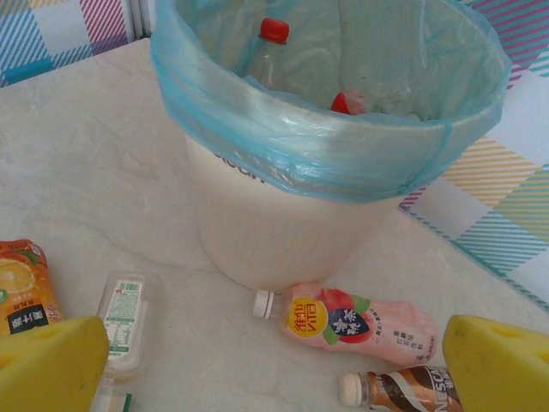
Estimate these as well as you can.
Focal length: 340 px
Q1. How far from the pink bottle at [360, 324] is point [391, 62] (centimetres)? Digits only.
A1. 29.3

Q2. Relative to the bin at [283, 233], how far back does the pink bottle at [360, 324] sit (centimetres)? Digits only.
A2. 7.3

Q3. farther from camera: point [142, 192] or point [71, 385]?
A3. point [142, 192]

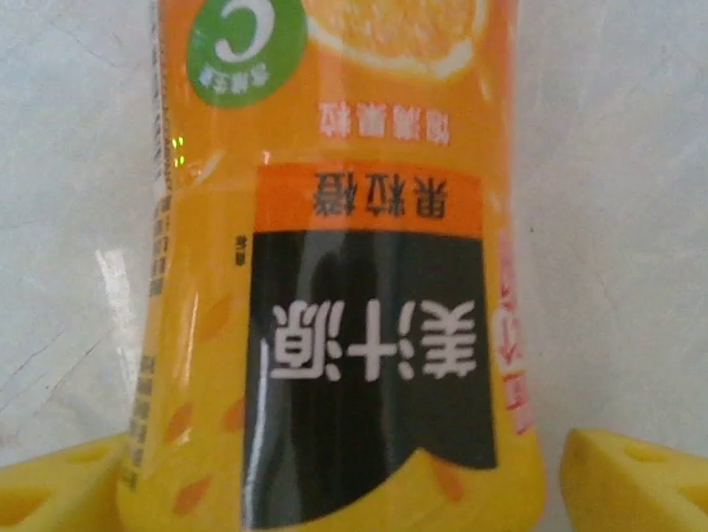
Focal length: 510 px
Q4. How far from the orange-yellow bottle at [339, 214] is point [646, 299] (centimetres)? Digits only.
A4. 8.5

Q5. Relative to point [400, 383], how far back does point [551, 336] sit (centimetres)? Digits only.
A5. 5.4

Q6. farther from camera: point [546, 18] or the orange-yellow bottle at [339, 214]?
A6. point [546, 18]

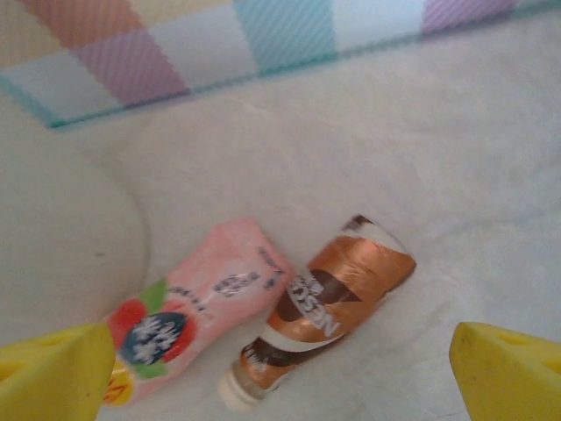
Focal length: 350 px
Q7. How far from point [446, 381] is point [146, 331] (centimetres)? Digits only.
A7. 21.1

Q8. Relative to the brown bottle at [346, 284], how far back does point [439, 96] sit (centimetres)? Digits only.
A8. 9.7

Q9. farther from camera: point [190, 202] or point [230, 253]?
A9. point [190, 202]

